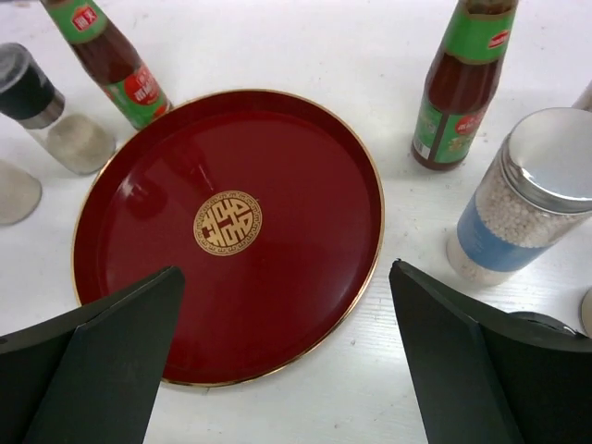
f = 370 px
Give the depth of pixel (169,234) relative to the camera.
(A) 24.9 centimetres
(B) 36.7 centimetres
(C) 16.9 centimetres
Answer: B
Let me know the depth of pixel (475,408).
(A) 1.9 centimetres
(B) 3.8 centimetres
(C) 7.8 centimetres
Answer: C
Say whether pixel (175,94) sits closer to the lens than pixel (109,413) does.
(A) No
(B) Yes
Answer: A
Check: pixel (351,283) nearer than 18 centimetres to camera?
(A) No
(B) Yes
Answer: A
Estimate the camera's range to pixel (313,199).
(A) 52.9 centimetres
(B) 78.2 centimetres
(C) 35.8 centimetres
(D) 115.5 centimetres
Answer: C
